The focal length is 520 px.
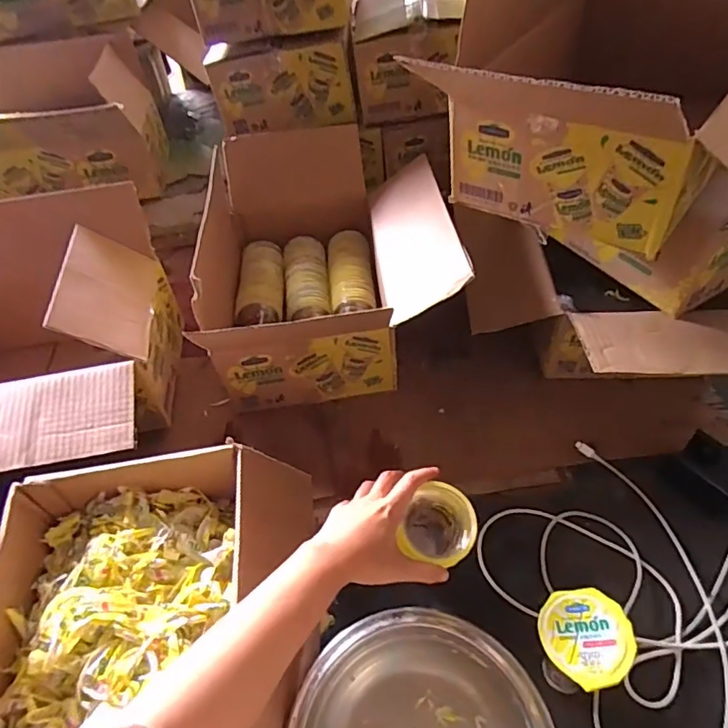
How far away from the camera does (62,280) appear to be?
2.138 feet

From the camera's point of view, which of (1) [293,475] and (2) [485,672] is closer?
(2) [485,672]

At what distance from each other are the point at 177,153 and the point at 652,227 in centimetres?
113.0

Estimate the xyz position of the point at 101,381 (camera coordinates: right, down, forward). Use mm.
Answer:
(-322, 22, 634)

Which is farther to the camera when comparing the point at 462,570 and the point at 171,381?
the point at 171,381

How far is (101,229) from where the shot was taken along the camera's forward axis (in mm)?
776

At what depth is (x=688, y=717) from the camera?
0.483m

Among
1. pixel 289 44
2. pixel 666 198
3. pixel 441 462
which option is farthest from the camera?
pixel 289 44

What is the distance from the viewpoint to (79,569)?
521 mm

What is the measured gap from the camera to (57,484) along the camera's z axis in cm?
55.4

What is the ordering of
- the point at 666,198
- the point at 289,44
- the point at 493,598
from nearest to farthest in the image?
the point at 666,198, the point at 493,598, the point at 289,44

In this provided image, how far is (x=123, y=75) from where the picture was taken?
1.045m

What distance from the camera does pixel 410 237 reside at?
0.740 metres

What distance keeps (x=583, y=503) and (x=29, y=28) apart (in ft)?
4.586

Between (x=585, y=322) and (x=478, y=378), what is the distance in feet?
0.578

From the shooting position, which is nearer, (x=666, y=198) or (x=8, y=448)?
(x=666, y=198)

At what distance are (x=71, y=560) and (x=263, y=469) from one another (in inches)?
8.90

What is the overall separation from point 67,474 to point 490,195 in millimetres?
569

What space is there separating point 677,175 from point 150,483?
64.6cm

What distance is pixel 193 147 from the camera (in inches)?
51.72

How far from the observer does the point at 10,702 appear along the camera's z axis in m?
0.447

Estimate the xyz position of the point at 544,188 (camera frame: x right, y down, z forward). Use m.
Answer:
(0.193, -0.188, 0.555)

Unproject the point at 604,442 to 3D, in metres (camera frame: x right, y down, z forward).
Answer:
(0.315, 0.102, 0.677)
